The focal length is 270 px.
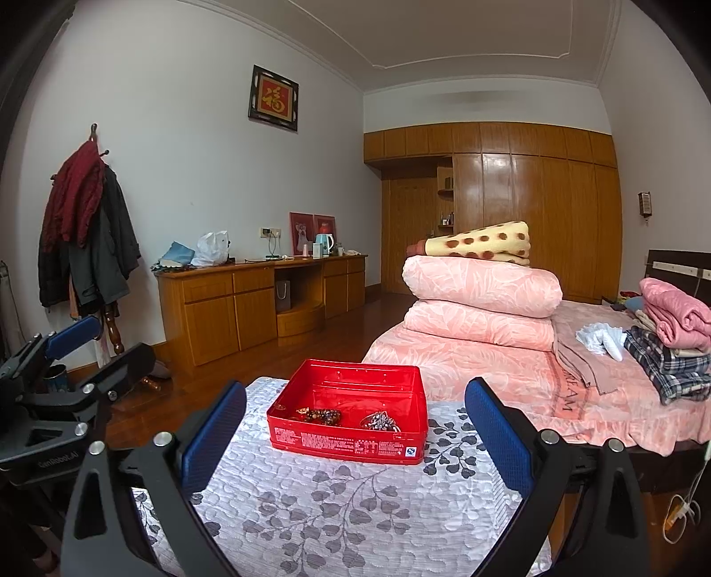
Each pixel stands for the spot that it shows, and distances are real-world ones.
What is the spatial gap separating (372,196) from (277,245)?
2084 mm

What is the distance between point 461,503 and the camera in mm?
266

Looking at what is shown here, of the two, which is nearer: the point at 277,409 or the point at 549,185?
the point at 277,409

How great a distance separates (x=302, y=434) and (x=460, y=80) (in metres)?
4.35

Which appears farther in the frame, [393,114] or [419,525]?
[393,114]

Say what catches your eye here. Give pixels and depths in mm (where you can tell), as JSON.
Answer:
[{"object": "brown bead bracelet", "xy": [321, 416]}, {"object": "open red box", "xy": [351, 416], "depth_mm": 485}]

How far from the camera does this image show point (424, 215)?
3893 mm

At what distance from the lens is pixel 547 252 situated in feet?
8.64

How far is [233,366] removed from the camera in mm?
1624

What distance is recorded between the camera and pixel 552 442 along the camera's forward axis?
0.06 metres

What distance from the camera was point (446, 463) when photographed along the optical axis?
34.9 cm

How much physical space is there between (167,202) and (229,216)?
58.2 centimetres

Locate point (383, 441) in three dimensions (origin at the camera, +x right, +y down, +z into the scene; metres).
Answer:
(0.040, 0.197, 0.350)

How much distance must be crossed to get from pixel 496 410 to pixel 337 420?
16.60 inches

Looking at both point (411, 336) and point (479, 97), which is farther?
point (479, 97)

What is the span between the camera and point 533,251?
2736 mm

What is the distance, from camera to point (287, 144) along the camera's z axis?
7.968ft

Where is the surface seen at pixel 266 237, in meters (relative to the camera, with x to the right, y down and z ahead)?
(-0.826, -0.611, 2.413)
